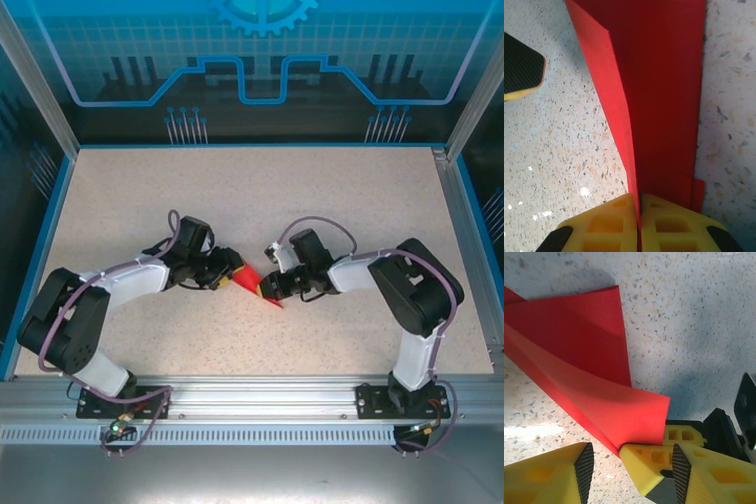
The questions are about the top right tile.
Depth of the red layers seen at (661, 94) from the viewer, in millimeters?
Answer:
Around 84 millimeters.
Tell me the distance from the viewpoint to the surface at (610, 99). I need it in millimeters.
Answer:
I'd estimate 108 millimeters.
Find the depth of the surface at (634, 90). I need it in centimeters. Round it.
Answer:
Close to 9 centimeters.
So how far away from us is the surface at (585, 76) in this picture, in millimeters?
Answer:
148 millimeters.
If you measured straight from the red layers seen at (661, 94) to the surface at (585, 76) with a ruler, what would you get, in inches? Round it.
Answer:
~3 inches
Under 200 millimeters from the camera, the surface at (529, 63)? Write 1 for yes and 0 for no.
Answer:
1
